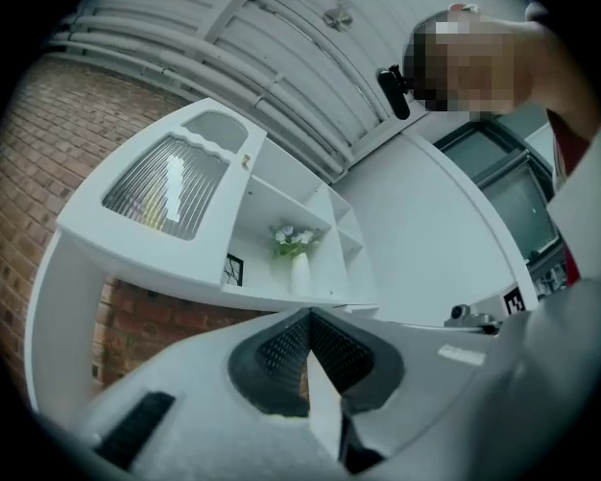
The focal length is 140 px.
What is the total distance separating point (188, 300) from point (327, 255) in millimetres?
515

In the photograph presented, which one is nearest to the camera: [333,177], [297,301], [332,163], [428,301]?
[297,301]

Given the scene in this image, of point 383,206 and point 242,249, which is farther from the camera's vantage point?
point 383,206

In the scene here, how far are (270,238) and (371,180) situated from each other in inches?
48.06

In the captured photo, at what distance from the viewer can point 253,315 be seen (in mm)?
517

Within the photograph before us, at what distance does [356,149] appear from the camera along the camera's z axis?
4.612 feet

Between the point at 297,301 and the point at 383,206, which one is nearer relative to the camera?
the point at 297,301

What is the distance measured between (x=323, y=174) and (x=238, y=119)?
1.09 m

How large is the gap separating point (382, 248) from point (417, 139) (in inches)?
44.21

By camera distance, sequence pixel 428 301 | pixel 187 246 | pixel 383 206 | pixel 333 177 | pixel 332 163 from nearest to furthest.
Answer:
pixel 187 246 < pixel 428 301 < pixel 383 206 < pixel 332 163 < pixel 333 177

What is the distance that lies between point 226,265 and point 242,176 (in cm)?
28.4

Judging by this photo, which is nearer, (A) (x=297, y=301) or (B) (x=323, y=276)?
(A) (x=297, y=301)

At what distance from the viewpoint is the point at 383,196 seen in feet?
3.77

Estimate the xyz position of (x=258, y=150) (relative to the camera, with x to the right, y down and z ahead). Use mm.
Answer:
(-144, -308, 437)

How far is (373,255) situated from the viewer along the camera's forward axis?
1.07 metres

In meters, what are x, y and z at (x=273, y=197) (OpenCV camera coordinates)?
(-0.091, -0.143, 0.465)

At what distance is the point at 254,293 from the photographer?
260 millimetres

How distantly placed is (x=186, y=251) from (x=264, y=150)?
602 millimetres

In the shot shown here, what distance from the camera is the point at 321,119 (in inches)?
49.02

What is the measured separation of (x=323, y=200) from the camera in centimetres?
73.7

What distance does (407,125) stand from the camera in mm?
1056

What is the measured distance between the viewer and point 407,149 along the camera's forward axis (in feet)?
3.45

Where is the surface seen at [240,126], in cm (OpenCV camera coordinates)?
(-25.4, -47.7, 48.8)
